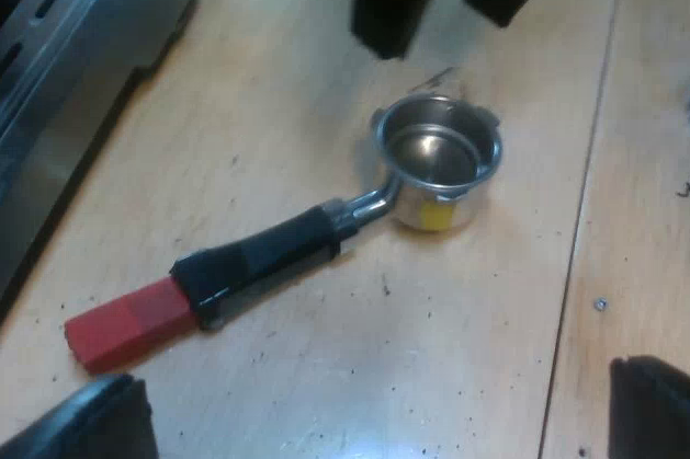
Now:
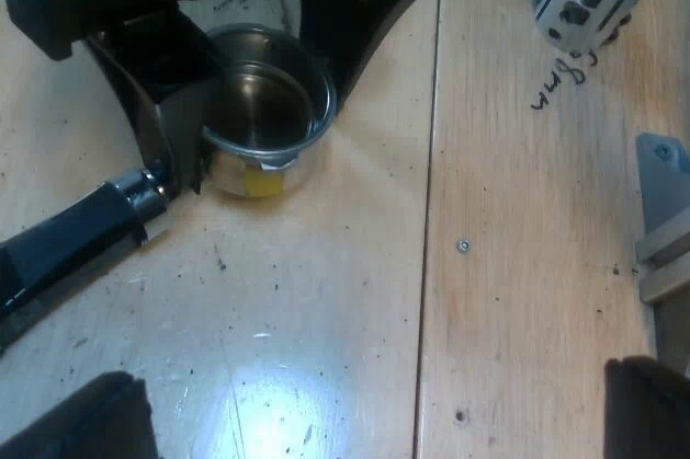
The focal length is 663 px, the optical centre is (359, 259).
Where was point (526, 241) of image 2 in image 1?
[661, 310]
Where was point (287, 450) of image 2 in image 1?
[424, 451]
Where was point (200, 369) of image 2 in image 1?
[359, 371]
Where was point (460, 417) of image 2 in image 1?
[582, 454]
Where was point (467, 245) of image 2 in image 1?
[604, 305]
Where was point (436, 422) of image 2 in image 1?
[559, 454]
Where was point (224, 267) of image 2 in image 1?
[388, 293]
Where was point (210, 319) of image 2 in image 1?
[372, 332]
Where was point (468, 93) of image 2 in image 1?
[618, 177]
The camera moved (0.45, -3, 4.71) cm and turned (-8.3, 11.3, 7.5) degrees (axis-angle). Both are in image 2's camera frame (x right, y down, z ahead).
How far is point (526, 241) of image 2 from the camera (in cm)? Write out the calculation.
Match in image 1: (661, 310)
Lens distortion: small
Without the rotation = (661, 310) rotated by (8.3, -11.3, -7.5) degrees = (513, 184)
Disparity in y = 184 - 241 = -57 px
Pixels from centre = 184 - 259 = -75 px
Depth = (focal length * move down - pixels from centre * move ahead) / disparity = (663 * (-3) - (-75) * 4.71) / (-57) = (-1989 - (-353.25)) / (-57) = -1635.75 / (-57) = 28.7 cm
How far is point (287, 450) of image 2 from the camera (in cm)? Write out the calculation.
Match in image 1: (424, 451)
Lens distortion: small
Without the rotation = (424, 451) rotated by (8.3, -11.3, -7.5) degrees = (311, 349)
Disparity in y = 349 - 450 = -101 px
Pixels from centre = 349 - 259 = 90 px
Depth = (focal length * move down - pixels from centre * move ahead) / disparity = (663 * (-3) - 90 * 4.71) / (-101) = (-1989 - 423.9) / (-101) = -2412.9 / (-101) = 23.9 cm
